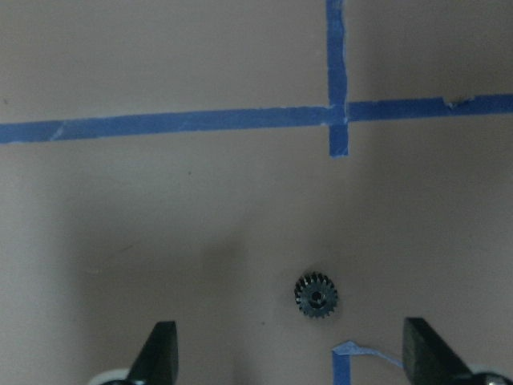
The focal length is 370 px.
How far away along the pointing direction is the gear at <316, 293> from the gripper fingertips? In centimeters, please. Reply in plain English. Moving straight along its axis, the tool tip reaches the level of the gear at <316, 293> after 3.5 cm.
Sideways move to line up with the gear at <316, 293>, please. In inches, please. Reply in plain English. The left/right displacement of the gear at <316, 293> relative to the tool tip is 0.7 in to the right.
